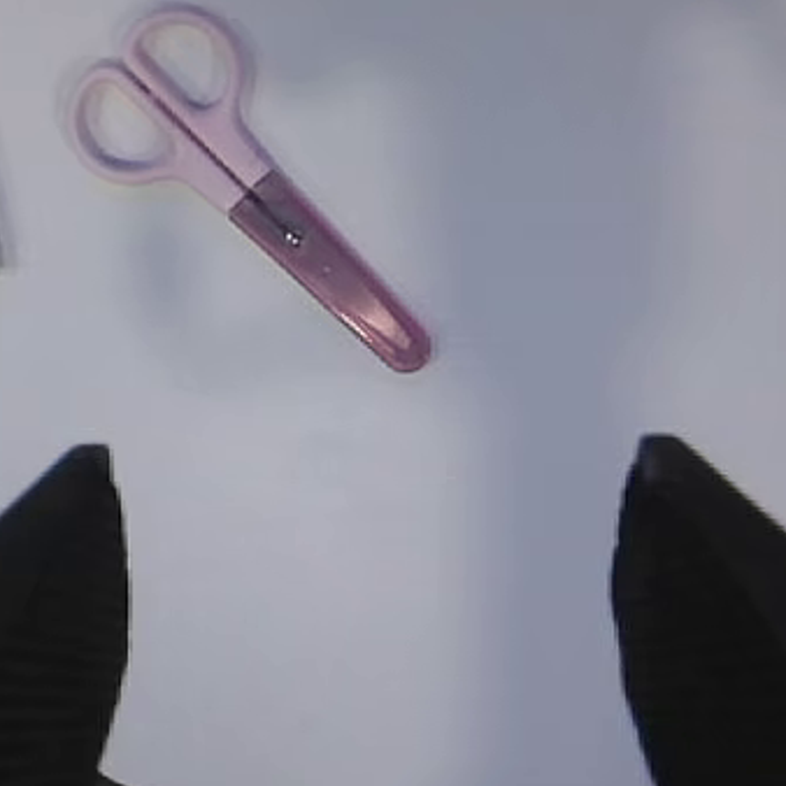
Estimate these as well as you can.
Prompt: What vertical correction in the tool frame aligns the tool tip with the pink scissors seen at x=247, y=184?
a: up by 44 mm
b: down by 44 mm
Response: b

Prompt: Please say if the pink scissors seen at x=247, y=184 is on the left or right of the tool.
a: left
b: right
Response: a

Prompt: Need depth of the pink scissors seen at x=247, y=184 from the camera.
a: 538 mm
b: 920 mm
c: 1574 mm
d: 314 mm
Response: d

